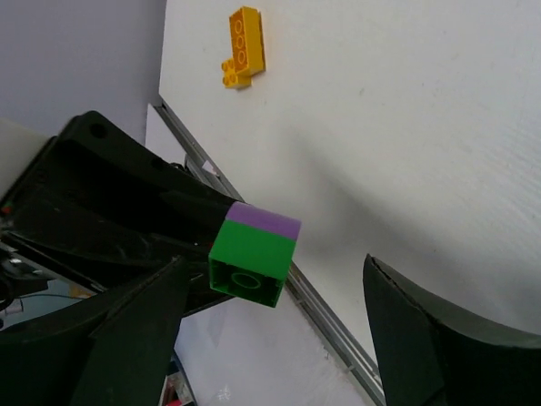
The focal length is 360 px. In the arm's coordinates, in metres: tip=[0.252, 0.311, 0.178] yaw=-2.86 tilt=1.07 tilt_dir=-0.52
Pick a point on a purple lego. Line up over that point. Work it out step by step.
Purple lego: pixel (241, 213)
Going straight down, the gripper lands at: (276, 263)
Error right in the picture ≈ -0.017 m
Error up in the picture ≈ 0.020 m
Picture right, in the arm's axes = (cos(yaw), sin(yaw)) = (cos(-2.86), sin(-2.86)) = (-0.961, -0.278)
Picture up, in the arm's axes = (-sin(yaw), cos(yaw)) = (0.278, -0.961)
Move = error right × picture right + error up × picture up = -0.017 × (-0.961, -0.278) + 0.020 × (0.278, -0.961) = (0.022, -0.014) m
Goal = tip + move = (0.252, 0.311) + (0.022, -0.014) = (0.274, 0.297) m
Distance to move = √(0.022² + (-0.014)²) = 0.026 m
Lined up already (within 0.02 m)? 0.026 ≥ 0.02, so no
